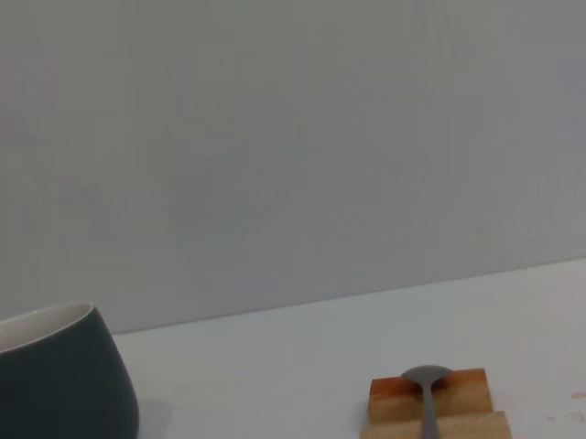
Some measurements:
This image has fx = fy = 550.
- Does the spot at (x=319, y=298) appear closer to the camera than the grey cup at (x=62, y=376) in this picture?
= Nope.
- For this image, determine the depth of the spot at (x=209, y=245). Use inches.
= 20.5
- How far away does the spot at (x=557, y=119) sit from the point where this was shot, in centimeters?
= 47.7
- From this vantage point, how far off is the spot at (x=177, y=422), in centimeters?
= 34.5
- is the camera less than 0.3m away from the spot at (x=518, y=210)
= Nope.
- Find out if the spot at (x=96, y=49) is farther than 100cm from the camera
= Nope.
